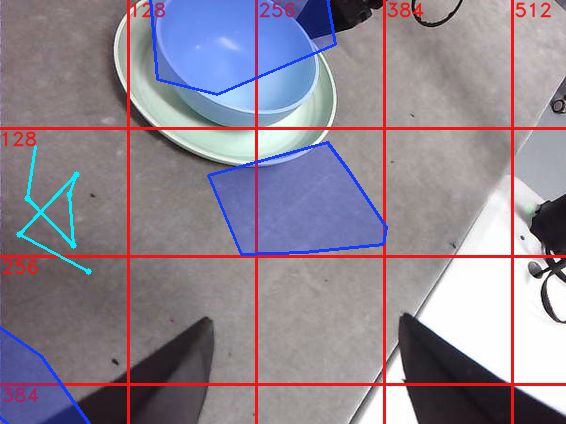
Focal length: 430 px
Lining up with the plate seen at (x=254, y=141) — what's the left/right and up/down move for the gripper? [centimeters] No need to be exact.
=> 5 cm to the left / 1 cm up.
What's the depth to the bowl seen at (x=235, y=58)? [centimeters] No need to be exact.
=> 42 cm.
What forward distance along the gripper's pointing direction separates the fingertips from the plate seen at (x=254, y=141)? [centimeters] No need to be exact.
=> 28 cm.
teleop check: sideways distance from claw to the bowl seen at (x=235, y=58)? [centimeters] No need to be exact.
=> 7 cm to the left.
